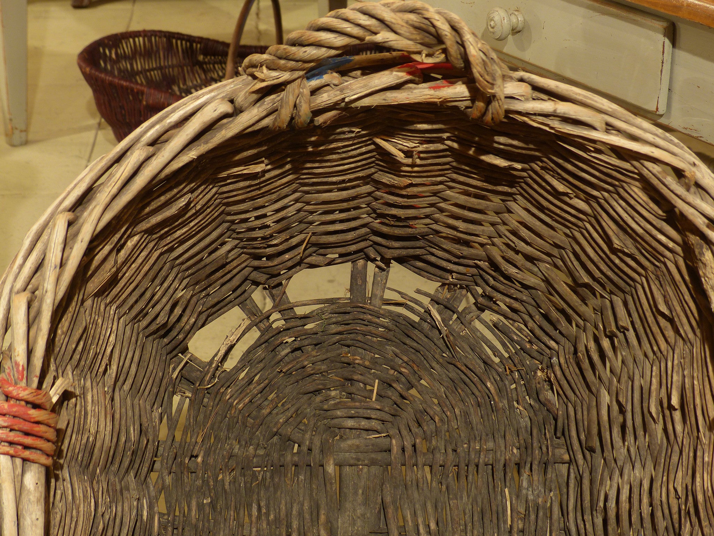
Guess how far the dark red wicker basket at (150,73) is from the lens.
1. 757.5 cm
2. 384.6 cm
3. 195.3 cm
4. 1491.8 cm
3.
